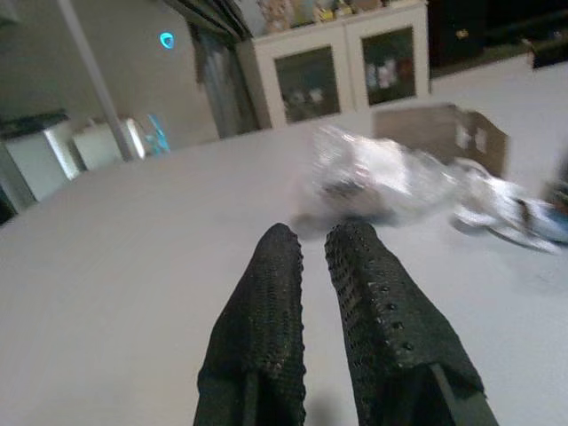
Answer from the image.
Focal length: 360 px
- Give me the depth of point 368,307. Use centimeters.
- around 6.5cm
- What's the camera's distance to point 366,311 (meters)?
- around 0.066m
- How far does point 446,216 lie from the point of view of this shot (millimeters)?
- around 285mm
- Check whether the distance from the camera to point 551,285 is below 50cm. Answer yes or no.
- yes
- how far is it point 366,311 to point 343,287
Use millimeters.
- around 14mm
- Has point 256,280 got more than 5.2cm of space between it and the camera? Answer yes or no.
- yes
